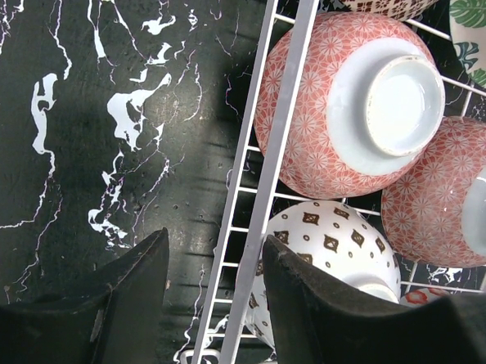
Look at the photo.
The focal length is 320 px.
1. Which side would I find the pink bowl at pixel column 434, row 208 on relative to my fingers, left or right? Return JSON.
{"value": "right"}
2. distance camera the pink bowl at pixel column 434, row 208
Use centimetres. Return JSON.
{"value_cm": 20.6}
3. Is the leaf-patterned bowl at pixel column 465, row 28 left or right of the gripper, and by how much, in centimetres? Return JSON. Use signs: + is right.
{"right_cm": 16.6}
